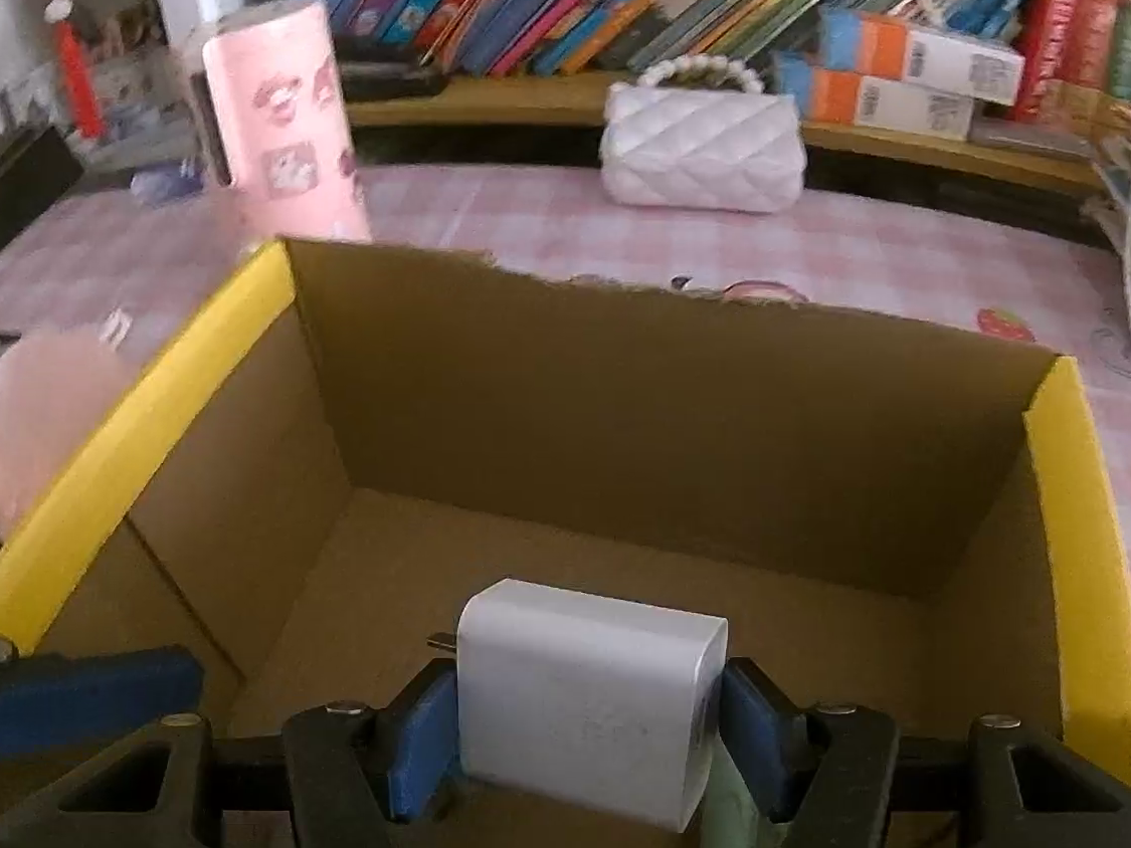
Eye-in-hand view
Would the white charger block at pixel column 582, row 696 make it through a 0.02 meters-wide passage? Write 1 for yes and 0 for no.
0
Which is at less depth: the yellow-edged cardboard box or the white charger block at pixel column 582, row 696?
white charger block
